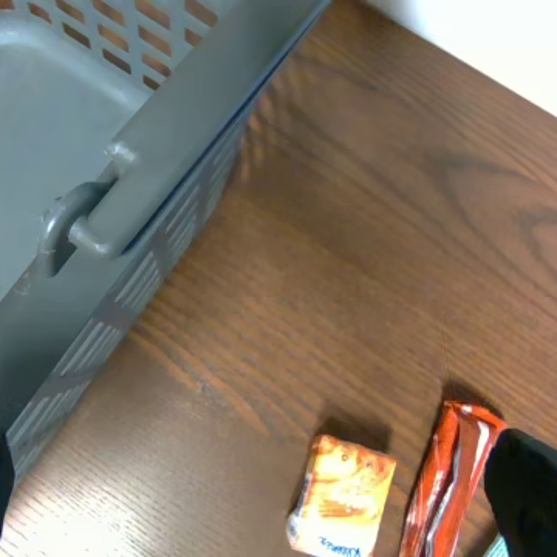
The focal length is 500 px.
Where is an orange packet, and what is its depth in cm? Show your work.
Pixel: (331, 528)
Endpoints: (304, 490), (381, 514)
Size in pixels = √((381 − 304)² + (514 − 490)²) = 81 px
True size ≈ 5.2 cm
Distance from the camera = focal length × true size ÷ size in pixels = 500 × 5.2 ÷ 81 = 32.1 cm
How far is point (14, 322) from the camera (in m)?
0.14
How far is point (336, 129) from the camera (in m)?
0.41
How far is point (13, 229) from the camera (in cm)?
33.1
